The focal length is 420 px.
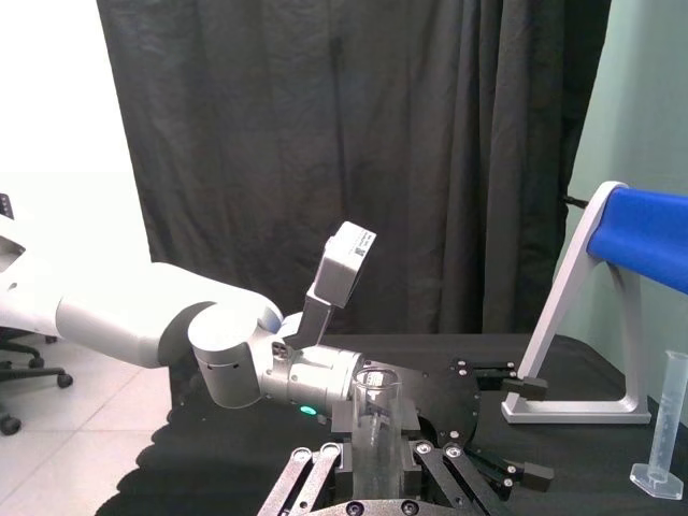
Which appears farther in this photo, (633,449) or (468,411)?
(633,449)

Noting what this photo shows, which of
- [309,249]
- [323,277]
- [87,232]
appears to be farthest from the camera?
[87,232]

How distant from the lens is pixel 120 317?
1.259 feet

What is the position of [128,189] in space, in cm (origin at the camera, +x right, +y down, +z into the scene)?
(-100.3, -34.2, 191.9)

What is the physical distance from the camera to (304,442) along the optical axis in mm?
465

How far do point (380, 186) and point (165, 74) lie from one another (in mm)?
687

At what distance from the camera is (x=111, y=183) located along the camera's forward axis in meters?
1.928

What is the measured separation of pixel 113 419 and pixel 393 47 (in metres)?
1.591

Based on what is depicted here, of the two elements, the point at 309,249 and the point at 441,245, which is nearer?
the point at 441,245

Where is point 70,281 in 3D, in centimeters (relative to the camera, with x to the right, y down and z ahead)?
(-26.6, 1.6, 40.2)

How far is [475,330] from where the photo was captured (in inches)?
40.00

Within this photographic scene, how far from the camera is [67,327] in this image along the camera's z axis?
39.0cm

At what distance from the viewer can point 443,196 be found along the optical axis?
105.6 cm

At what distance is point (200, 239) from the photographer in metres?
1.297

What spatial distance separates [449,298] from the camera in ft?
3.351

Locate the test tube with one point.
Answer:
(374, 425)

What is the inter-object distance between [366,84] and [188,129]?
52.8 cm

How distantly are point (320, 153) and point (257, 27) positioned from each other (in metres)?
0.361
